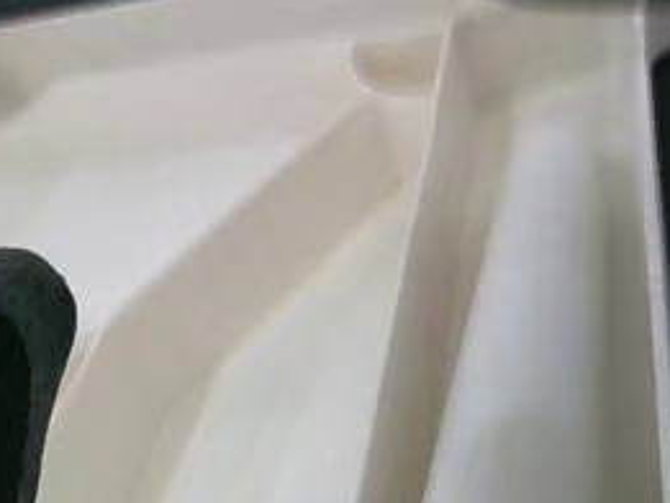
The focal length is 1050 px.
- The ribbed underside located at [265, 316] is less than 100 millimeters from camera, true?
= no
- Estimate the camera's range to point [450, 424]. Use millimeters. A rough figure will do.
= 188
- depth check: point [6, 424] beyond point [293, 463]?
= no
